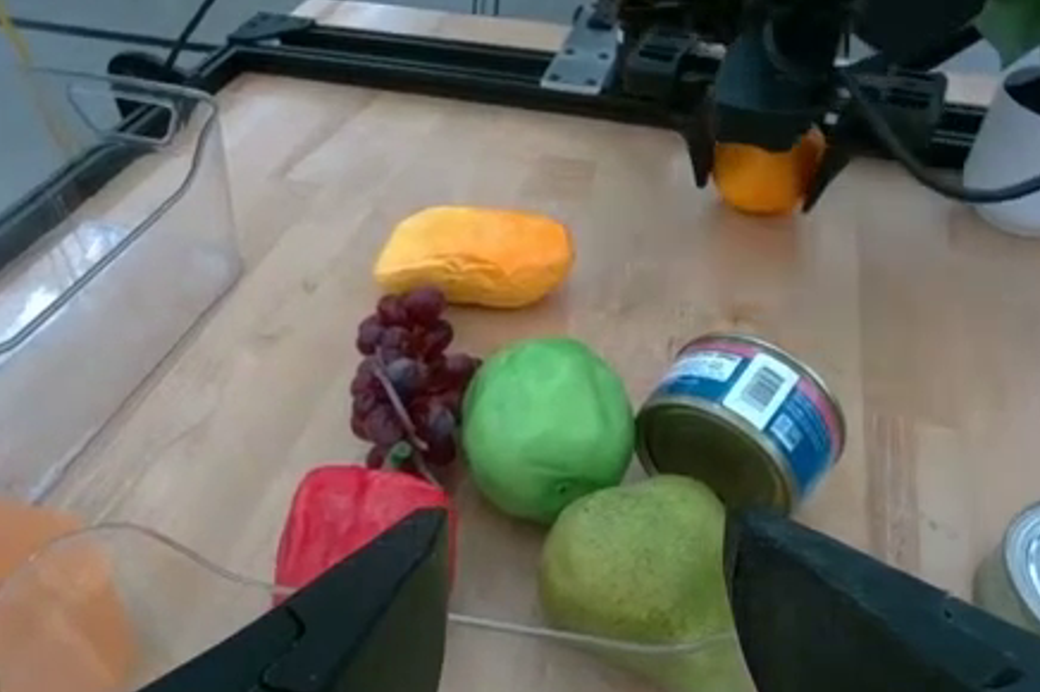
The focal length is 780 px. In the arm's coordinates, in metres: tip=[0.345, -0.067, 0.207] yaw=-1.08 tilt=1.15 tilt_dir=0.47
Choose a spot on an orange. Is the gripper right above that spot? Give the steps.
Orange: at (764, 170)
Where the gripper would land: below the image
Gap right in the image ≈ 0.159 m
Gap up in the image ≈ 0.389 m
Image right, in the arm's axes = (cos(yaw), sin(yaw)) = (cos(-1.08), sin(-1.08)) = (0.471, -0.882)
Image up, in the arm's axes = (-sin(yaw), cos(yaw)) = (0.882, 0.471)
Move = gap right * image right + gap up * image up = 0.159 * (0.471, -0.882) + 0.389 * (0.882, 0.471) = (0.418, 0.043) m
New position = tip + move = (0.345, -0.067) + (0.418, 0.043) = (0.763, -0.024) m
Length of the move = sqrt(0.418^2 + 0.043^2) = 0.420 m
Lined up (within 0.02 m)? 0.420 >= 0.02, so no
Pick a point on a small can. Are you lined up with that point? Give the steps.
Small can: at (745, 423)
Where the gripper would land: below the image
Gap right in the image ≈ 0.087 m
Gap up in the image ≈ 0.144 m
Image right, in the arm's axes = (cos(yaw), sin(yaw)) = (cos(-1.08), sin(-1.08)) = (0.471, -0.882)
Image up, in the arm's axes = (-sin(yaw), cos(yaw)) = (0.882, 0.471)
Move = gap right * image right + gap up * image up = 0.087 * (0.471, -0.882) + 0.144 * (0.882, 0.471) = (0.168, -0.009) m
New position = tip + move = (0.345, -0.067) + (0.168, -0.009) = (0.513, -0.076) m
Length of the move = sqrt(0.168^2 + (-0.009)^2) = 0.168 m
Lined up (within 0.02 m)? 0.168 >= 0.02, so no
